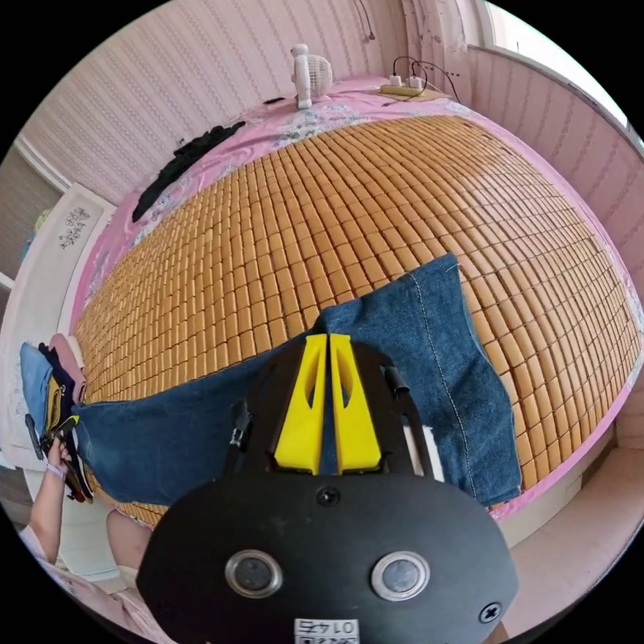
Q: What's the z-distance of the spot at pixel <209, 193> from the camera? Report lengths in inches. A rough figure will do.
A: 20
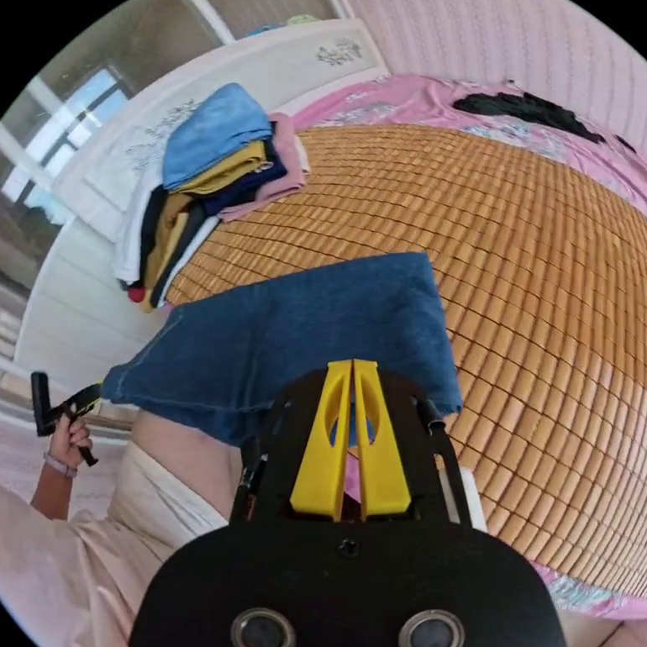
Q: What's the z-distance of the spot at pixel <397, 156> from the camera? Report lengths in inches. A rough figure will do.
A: 21
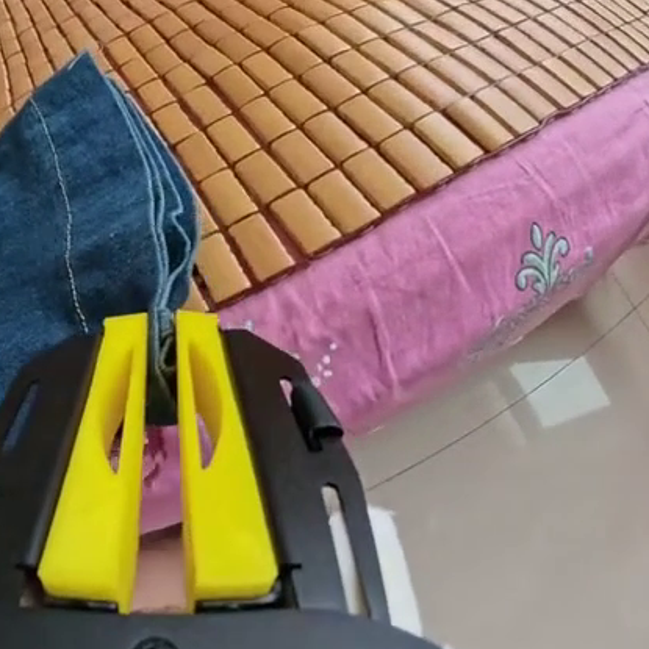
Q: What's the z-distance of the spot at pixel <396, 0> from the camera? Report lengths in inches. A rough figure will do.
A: 12
